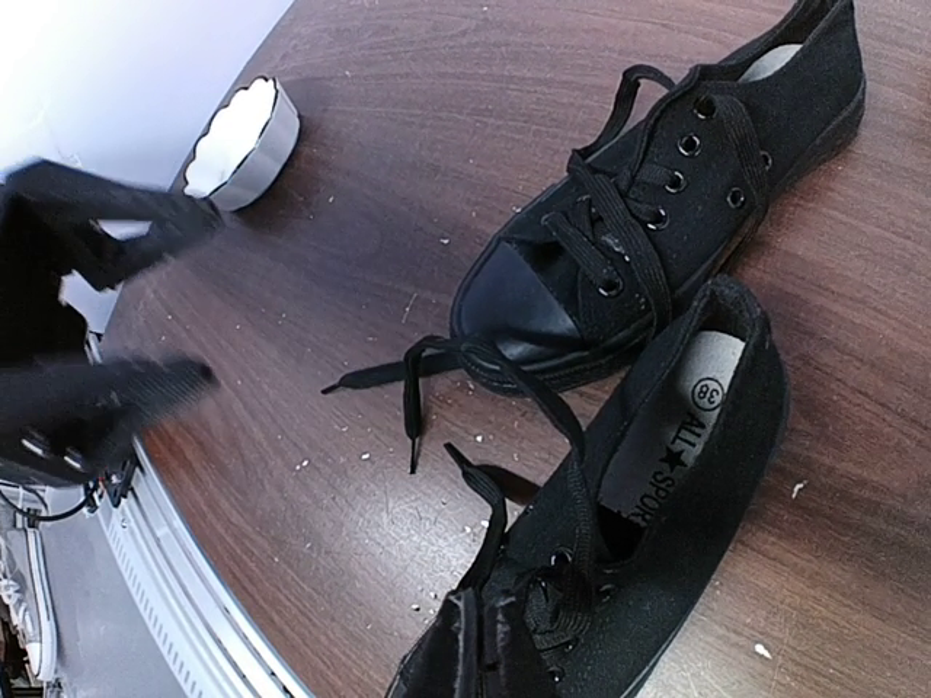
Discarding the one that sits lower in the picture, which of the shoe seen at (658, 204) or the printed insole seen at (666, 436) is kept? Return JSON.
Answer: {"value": "the shoe"}
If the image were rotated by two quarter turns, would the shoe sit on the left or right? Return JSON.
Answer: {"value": "left"}
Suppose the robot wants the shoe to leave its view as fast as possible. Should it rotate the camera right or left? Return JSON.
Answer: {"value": "left"}
